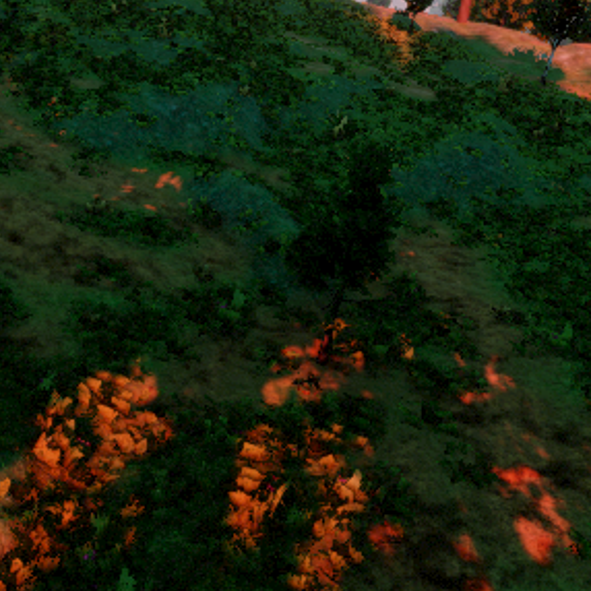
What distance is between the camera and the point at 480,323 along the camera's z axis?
42.9ft

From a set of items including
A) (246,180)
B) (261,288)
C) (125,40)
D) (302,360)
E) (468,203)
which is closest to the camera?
(302,360)

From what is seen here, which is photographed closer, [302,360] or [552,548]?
[552,548]

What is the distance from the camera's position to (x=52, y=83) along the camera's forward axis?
1844 cm

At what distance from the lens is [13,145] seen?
1451 centimetres

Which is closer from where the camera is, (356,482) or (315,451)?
(356,482)

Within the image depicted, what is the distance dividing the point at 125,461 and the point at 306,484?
2.22 m

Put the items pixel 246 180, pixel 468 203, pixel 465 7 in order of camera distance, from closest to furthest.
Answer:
pixel 246 180 < pixel 468 203 < pixel 465 7

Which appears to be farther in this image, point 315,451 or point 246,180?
point 246,180

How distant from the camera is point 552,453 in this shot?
1003cm

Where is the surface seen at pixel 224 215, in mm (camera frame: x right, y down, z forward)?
(-1577, -1793, 14380)

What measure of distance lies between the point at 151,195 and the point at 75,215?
2325 millimetres

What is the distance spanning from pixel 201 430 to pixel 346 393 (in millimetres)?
2381

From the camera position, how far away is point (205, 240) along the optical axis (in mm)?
13480

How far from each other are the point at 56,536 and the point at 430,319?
807 cm

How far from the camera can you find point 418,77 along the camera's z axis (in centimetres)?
2661

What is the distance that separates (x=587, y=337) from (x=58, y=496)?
9.97m

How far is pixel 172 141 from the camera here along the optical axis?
1690cm

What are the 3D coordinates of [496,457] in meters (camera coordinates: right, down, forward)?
(2.84, 2.25, 9.67)

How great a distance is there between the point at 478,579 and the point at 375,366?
12.9ft

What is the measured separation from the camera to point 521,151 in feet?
66.9

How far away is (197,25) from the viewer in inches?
912

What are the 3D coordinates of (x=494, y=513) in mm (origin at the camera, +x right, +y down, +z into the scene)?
(2518, 2724, 8708)
